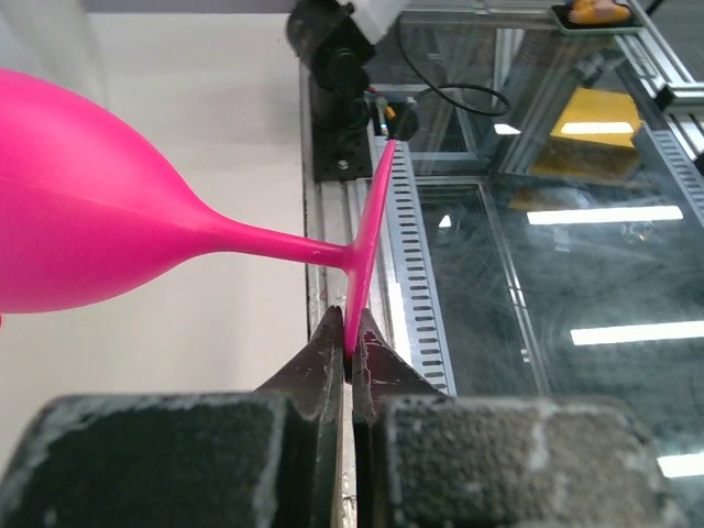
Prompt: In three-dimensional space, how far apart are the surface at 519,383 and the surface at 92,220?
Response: 37.4 cm.

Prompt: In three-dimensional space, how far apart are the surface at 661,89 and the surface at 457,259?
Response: 43.2 cm.

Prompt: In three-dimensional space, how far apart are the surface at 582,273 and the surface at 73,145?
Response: 46.9 cm.

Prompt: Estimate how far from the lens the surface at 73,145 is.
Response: 11.2 cm.

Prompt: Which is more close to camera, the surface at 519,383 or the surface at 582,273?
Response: The surface at 519,383.

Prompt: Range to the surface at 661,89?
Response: 60.0 cm.

